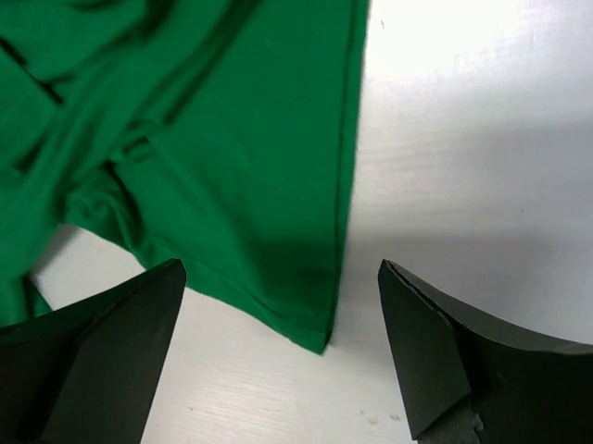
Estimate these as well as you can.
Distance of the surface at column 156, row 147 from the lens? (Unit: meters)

~0.211 meters

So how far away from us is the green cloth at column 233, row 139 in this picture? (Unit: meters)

~0.191 meters

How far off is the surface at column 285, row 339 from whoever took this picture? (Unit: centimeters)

~22.7 centimeters

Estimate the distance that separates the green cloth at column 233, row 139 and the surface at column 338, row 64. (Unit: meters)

~0.066 meters

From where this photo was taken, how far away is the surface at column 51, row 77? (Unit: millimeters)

~214 millimeters

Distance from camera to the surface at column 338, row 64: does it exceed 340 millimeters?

no

